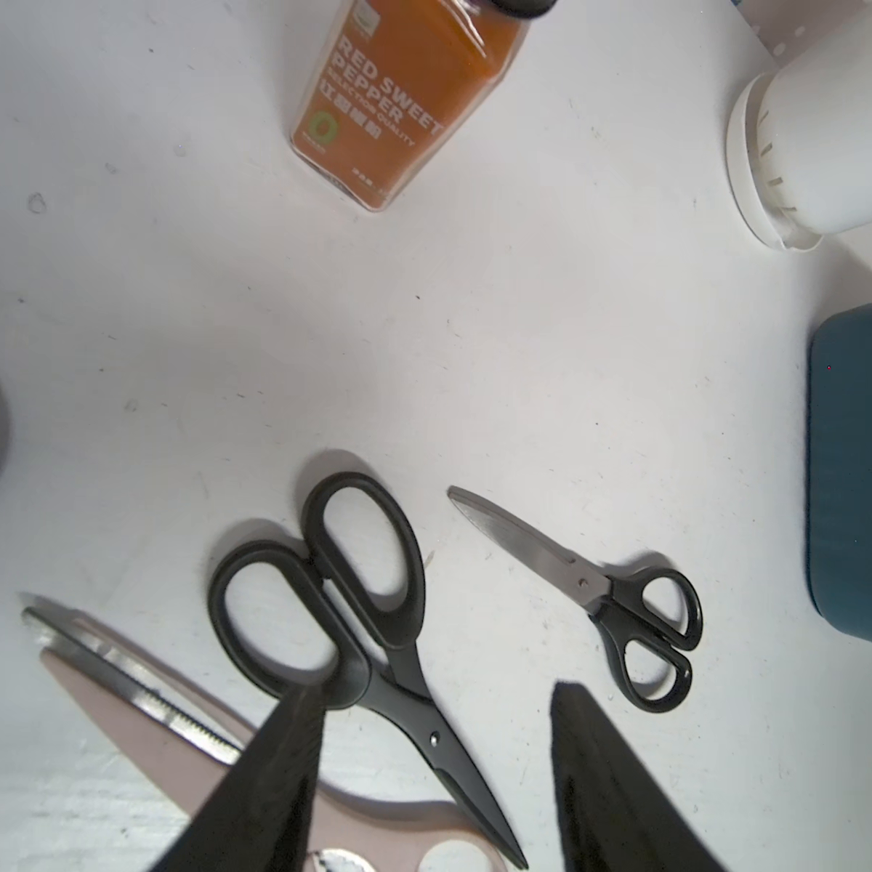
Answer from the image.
Report fingertip-to-short black-handled scissors near [628, 622] range. Round it. -> about 0.18 m
how far left-right is the wide-looped black-handled scissors near [391, 692] relative to the hand
Round it. -> left: 0.02 m
If we only count the gripper's forward direction, how far is the orange spice bottle near [415, 59] from the fingertips? Round it. -> about 0.10 m
In the wrist view, how should the gripper be shifted to sit in line with the orange spice bottle near [415, 59]? Round it. -> left: 0.01 m, then up: 0.11 m
